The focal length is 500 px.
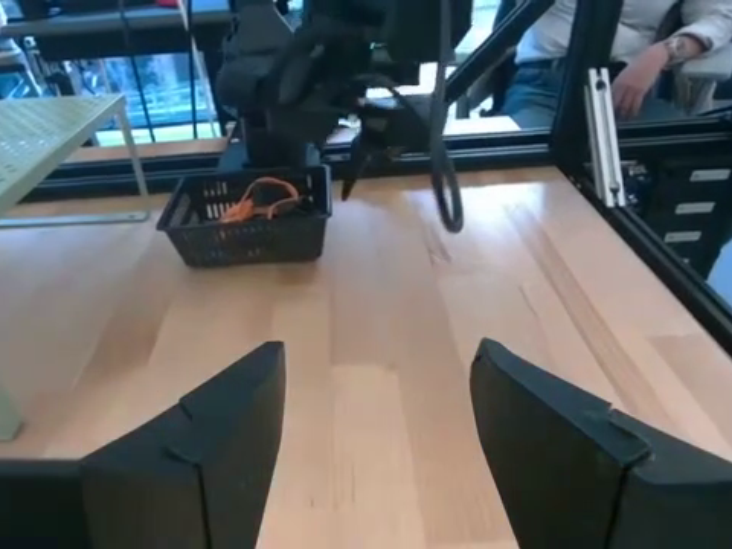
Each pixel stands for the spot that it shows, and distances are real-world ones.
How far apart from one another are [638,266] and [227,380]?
46.2 centimetres

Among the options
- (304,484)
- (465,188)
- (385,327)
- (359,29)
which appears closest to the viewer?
(304,484)

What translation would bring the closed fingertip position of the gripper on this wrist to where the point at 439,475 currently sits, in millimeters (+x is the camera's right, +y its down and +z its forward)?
(41, 98, 183)

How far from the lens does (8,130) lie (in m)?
0.395

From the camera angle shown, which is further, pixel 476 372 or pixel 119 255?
pixel 119 255

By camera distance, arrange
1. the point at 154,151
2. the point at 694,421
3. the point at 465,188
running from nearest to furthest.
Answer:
the point at 694,421 < the point at 465,188 < the point at 154,151

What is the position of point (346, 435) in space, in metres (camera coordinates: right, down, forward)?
(-0.013, 0.103, 0.315)

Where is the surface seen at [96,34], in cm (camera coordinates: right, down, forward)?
(-46.4, -41.3, 81.5)

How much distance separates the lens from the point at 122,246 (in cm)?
50.2

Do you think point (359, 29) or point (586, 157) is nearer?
point (359, 29)

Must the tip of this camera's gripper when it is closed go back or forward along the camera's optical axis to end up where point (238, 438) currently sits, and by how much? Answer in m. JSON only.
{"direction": "back", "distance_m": 0.041}

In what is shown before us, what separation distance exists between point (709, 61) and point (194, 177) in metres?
1.205

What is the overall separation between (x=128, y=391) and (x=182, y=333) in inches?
2.55

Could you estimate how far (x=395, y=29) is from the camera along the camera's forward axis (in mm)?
310

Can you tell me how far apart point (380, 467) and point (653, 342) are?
0.231 metres

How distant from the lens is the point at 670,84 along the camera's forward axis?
1295mm

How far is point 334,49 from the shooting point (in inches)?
14.07

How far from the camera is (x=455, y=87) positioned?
560 millimetres

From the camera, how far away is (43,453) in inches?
11.92

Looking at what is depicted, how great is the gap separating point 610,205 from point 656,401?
26.6 cm

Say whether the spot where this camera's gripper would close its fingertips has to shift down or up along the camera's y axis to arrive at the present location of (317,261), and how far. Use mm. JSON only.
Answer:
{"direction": "up", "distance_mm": 32}

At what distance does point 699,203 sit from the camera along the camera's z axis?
65.4cm

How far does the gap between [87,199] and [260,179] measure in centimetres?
24.9

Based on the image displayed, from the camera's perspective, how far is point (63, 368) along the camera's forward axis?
36.4 centimetres

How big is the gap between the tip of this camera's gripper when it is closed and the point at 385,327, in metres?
0.289

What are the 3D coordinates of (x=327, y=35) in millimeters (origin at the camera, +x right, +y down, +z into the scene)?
(-29, -172, 356)

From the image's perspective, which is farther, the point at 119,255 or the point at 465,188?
the point at 465,188
